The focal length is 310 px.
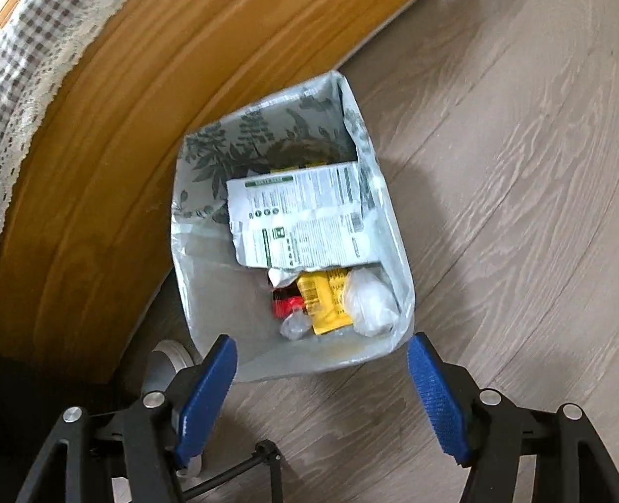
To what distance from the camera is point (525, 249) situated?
1.050 ft

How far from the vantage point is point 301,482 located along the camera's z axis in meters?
0.374

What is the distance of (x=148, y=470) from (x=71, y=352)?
524 mm

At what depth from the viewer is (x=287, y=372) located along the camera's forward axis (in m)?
0.228

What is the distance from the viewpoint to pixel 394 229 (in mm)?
210

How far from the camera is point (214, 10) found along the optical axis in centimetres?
23.4

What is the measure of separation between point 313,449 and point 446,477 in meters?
0.198

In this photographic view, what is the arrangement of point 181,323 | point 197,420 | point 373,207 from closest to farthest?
point 197,420, point 373,207, point 181,323

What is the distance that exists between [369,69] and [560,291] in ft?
1.510

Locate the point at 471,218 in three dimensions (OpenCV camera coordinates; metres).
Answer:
(0.211, -0.044, 0.356)

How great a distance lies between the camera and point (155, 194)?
0.356 m

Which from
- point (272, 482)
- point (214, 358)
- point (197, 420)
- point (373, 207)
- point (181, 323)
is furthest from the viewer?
point (181, 323)

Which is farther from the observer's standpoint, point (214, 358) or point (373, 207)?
point (373, 207)

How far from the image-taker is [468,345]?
330 mm

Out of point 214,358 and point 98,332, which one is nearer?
point 214,358

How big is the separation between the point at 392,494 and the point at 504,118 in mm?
578

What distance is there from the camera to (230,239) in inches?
13.64

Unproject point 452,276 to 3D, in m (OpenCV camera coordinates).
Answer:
(0.181, 0.031, 0.355)

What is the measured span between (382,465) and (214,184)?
437 millimetres

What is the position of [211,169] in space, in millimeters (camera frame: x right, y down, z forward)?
(-121, -101, 352)

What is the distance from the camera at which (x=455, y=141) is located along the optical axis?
0.380 meters

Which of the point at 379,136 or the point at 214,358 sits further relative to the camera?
the point at 379,136

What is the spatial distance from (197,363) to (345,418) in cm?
26.6
